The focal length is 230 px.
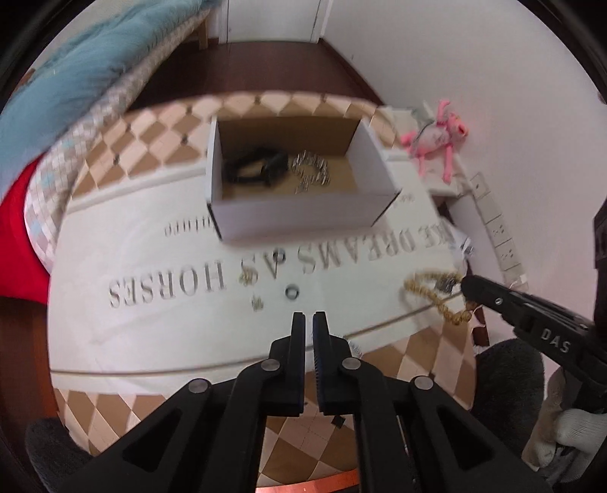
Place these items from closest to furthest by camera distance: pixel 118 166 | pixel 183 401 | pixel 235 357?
1. pixel 183 401
2. pixel 235 357
3. pixel 118 166

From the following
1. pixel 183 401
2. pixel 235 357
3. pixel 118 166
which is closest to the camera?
pixel 183 401

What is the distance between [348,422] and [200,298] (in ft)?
0.640

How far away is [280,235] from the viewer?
25.0 cm

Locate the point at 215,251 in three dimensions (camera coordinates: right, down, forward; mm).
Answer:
(-93, -7, 231)

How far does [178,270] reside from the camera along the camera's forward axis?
21.6 cm

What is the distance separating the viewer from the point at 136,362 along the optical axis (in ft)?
0.567

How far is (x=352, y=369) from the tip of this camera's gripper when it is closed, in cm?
5.8

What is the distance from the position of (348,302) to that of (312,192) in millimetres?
136

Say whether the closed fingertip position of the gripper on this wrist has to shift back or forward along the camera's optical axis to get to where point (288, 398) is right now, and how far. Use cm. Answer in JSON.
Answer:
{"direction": "back", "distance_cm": 6.5}

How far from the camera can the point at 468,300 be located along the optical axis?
14.7cm

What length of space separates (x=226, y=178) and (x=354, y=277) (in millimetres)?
185

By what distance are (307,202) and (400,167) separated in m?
0.219

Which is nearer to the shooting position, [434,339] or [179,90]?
[434,339]

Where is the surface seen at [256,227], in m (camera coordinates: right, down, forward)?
(-0.048, -0.029, 0.224)

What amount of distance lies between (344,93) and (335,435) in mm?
1572

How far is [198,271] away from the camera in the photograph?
0.722 ft

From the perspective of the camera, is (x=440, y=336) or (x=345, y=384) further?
(x=440, y=336)

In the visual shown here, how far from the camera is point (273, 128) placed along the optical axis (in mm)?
242

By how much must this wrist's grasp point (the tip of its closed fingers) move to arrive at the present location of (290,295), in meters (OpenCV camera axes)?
(-0.014, 0.003, 0.098)

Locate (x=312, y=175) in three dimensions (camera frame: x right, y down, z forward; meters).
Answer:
(0.009, -0.106, 0.285)

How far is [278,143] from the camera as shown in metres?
0.265

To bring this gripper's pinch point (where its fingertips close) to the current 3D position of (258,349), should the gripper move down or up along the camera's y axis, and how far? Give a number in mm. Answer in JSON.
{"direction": "down", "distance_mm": 52}

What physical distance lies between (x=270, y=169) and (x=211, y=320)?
0.559ft

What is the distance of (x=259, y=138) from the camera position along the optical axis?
25.1cm

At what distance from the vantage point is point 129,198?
23.3 cm

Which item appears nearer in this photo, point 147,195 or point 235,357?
point 235,357
